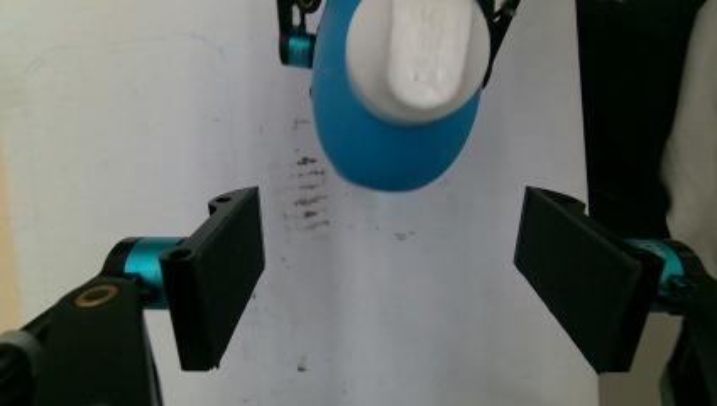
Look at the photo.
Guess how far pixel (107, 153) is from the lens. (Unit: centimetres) Looking through the camera, pixel (107, 153) is about 32 cm away.
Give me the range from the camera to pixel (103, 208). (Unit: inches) The estimated depth of pixel (103, 208) from the camera is 13 in.
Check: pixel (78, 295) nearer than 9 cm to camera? Yep
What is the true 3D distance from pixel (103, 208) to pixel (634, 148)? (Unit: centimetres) The distance from pixel (103, 208) to pixel (634, 148) is 52 cm.
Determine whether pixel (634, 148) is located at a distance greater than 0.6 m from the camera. Nope
